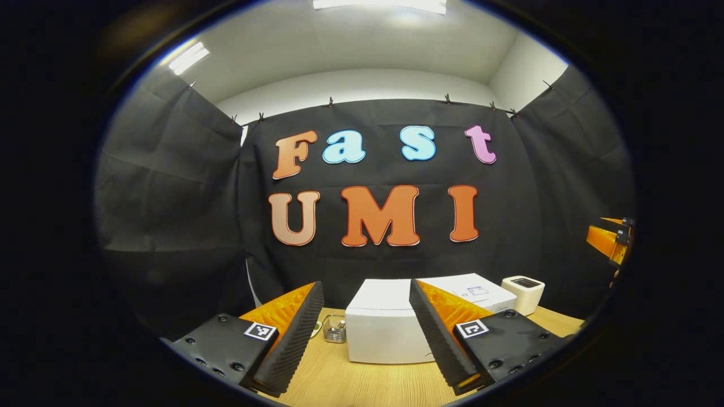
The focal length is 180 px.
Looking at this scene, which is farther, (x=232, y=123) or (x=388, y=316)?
(x=232, y=123)

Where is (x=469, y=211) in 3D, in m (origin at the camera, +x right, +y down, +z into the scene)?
(0.522, 0.029, 0.763)

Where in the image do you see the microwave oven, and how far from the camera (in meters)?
[385,331], 0.305 meters

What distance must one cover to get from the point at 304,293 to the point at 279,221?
882 mm

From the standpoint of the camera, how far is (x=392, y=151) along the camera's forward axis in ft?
2.983

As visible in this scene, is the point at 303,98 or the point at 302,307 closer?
the point at 302,307

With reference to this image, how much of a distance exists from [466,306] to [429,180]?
32.39 inches

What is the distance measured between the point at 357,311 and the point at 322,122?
1124mm

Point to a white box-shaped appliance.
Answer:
(522, 294)

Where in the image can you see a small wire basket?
[333,329]

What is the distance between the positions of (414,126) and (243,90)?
7.420 feet

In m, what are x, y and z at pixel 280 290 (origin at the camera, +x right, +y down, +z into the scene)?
(-0.508, 0.604, 0.944)

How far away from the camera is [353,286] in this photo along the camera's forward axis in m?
0.817

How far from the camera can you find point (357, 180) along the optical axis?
2.939 ft

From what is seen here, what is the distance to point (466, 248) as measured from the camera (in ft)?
2.420

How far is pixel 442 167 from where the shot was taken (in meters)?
0.837

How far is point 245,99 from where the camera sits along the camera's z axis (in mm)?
1402

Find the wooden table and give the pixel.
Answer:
(350, 384)

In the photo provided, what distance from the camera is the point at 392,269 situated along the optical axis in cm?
78.9

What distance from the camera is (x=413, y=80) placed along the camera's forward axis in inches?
51.30

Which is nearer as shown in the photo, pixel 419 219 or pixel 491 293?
pixel 491 293
